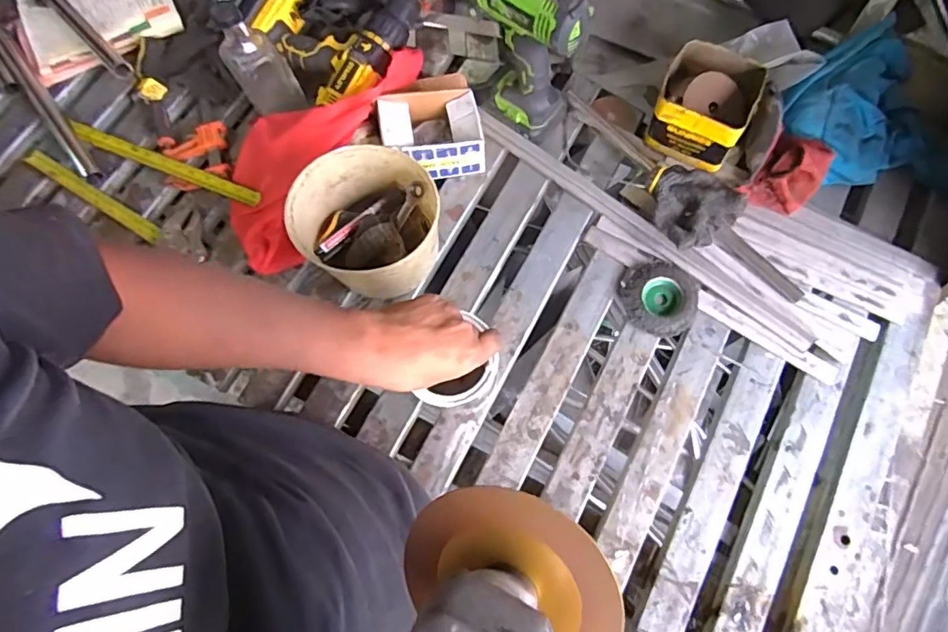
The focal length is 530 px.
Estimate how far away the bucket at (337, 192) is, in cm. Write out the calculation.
Opposite edges: (283, 217), (440, 217)
True size: about 19.3 cm
Size in the image = 440 - 283 = 157 px
Distance = focal length * true size / size in the image = 530 * 19.3 / 157 = 65.2 cm
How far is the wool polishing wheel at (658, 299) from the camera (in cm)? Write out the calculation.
Opposite edges: (617, 298), (698, 298)
True size: about 10.4 cm
Size in the image = 698 - 617 = 81 px
Distance = focal length * true size / size in the image = 530 * 10.4 / 81 = 68.0 cm
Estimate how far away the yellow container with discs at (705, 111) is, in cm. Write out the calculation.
Opposite edges: (730, 50), (680, 163)
True size: about 16.6 cm
Size in the image = sqrt((730 - 680)^2 + (163 - 50)^2) = 124 px
Distance = focal length * true size / size in the image = 530 * 16.6 / 124 = 71.0 cm
